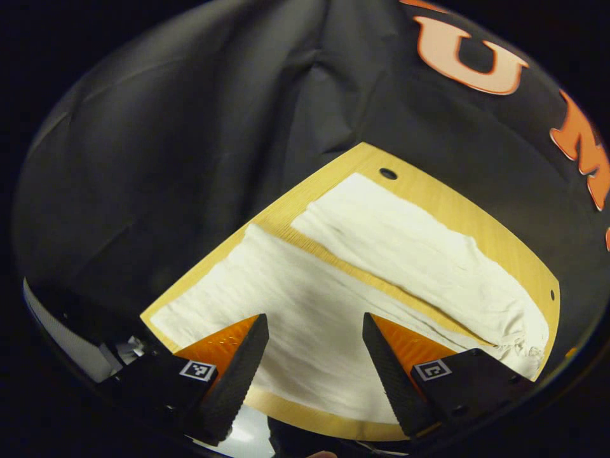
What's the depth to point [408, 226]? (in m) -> 0.362 meters.
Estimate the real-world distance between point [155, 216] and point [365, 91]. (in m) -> 0.712 meters.
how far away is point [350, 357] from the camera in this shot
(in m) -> 0.201 meters.
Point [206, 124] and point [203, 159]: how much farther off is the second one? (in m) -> 0.078 meters.
